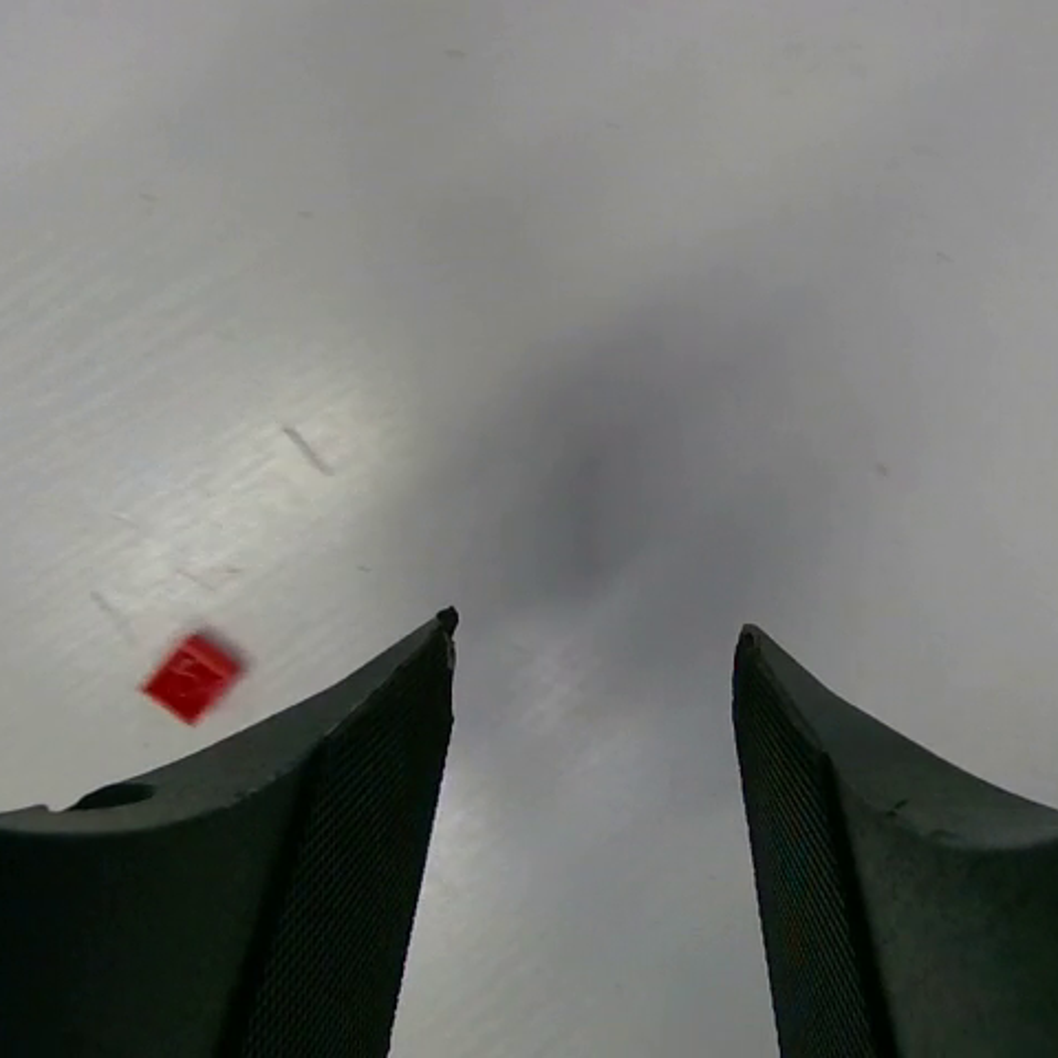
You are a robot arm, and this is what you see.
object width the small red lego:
2.2 cm
